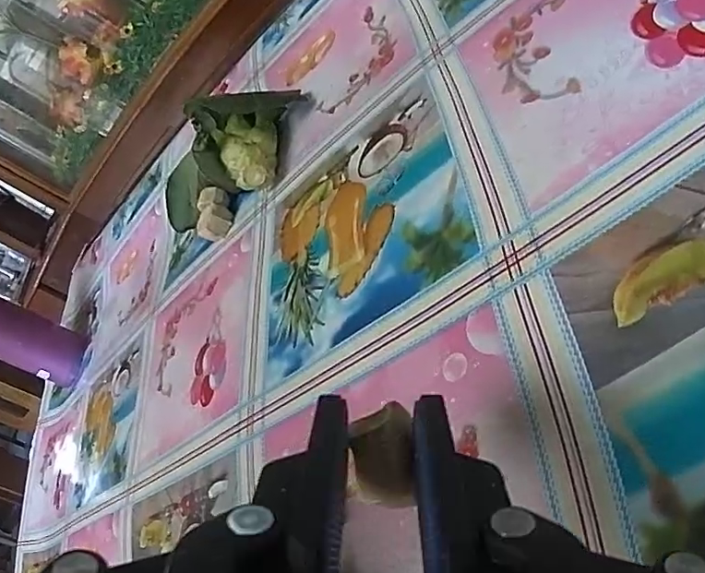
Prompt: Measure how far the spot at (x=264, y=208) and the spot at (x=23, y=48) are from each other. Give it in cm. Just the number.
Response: 121.7

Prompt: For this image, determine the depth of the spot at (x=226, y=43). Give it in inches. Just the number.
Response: 44.6

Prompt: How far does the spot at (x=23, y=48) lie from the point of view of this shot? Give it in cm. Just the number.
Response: 113.9

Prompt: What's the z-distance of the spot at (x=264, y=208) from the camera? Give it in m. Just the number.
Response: 0.350

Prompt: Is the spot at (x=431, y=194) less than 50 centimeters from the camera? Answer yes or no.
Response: yes

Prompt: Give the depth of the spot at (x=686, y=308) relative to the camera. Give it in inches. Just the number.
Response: 5.1

